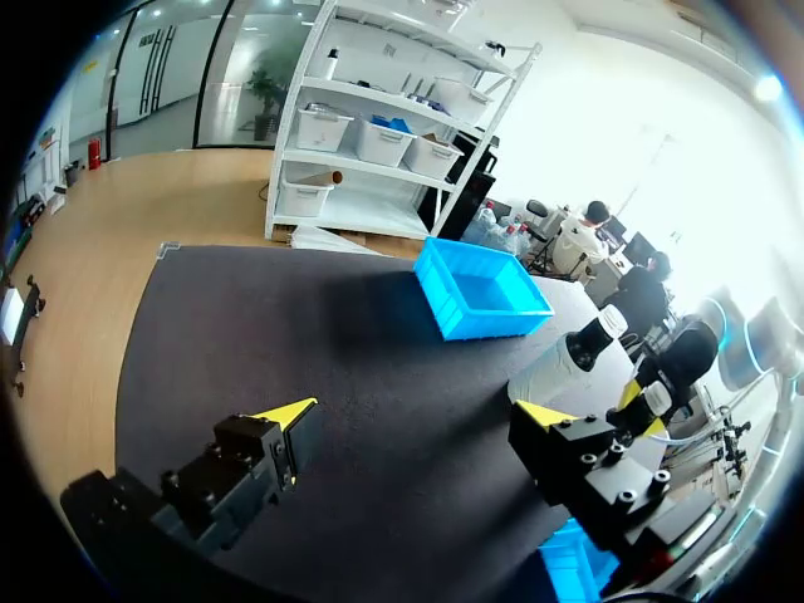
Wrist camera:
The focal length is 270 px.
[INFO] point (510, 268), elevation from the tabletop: 55 millimeters
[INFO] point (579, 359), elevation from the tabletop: 128 millimeters
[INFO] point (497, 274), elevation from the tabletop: 24 millimeters
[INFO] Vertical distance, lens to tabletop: 276 millimeters
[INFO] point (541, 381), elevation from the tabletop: 64 millimeters
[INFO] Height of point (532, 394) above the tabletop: 37 millimeters
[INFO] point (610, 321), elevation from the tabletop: 190 millimeters
